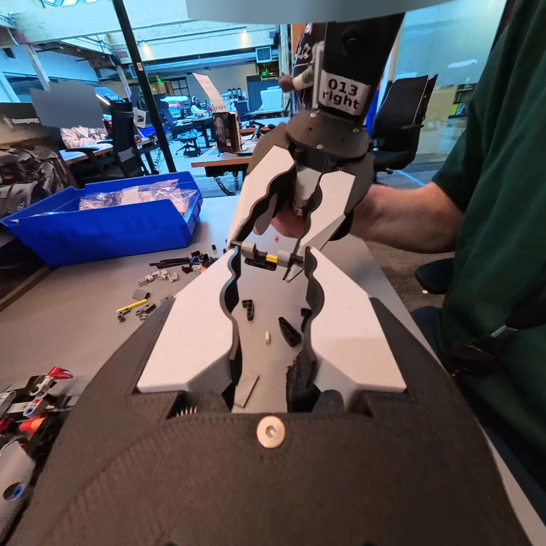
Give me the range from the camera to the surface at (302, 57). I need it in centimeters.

Close to 181 centimeters.

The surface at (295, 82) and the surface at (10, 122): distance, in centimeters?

Looks like 204 centimeters.

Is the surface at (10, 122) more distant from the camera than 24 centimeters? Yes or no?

yes

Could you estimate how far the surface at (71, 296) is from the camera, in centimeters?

Depth: 36 centimeters.

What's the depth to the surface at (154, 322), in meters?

The surface at (154, 322) sits about 0.08 meters away.

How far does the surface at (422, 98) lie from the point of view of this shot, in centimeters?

Roughly 189 centimeters from the viewpoint.

